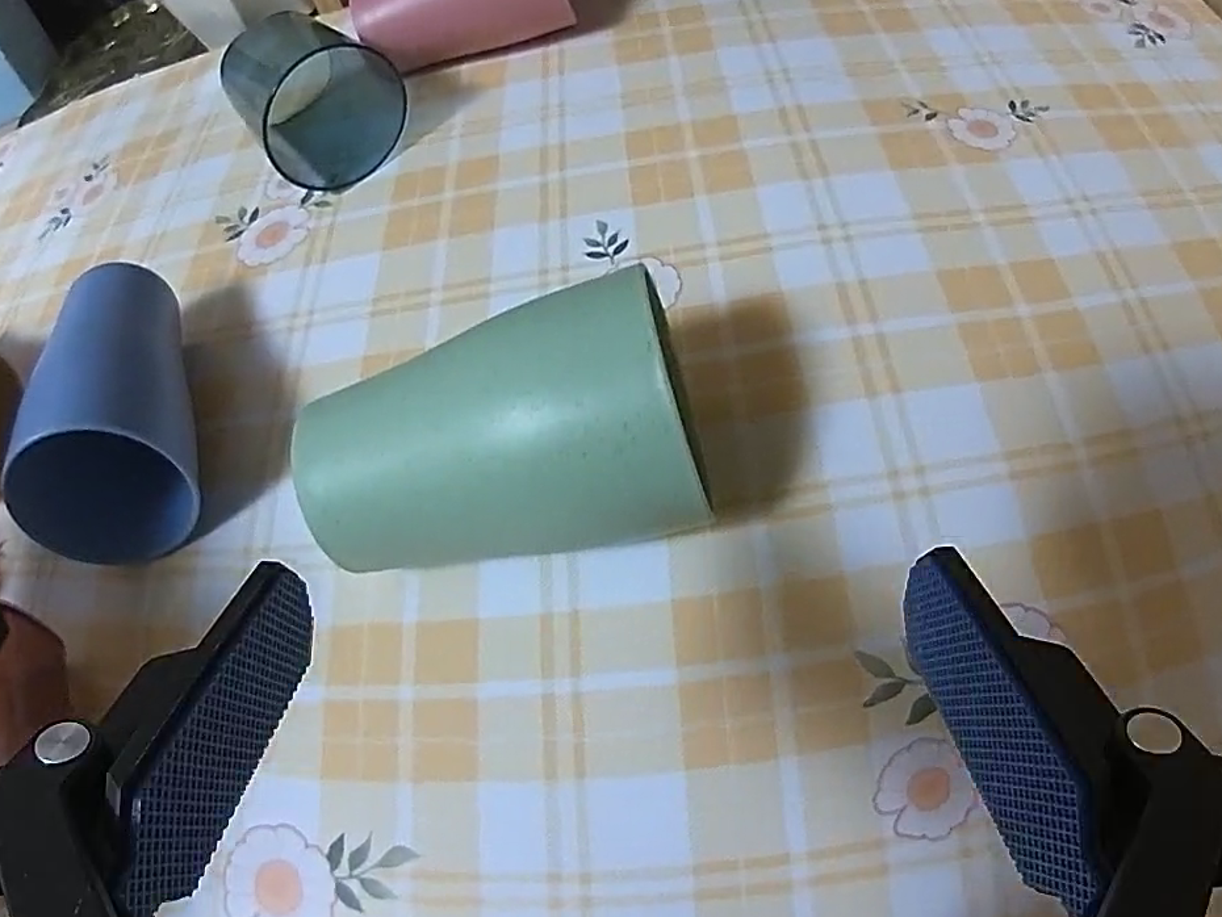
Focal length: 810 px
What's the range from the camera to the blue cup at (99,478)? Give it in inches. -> 10.4 inches.
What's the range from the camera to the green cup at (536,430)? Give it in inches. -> 7.5 inches.
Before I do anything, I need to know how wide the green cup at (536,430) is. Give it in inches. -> 2.3 inches.
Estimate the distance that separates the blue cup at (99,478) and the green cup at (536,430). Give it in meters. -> 0.193 meters.
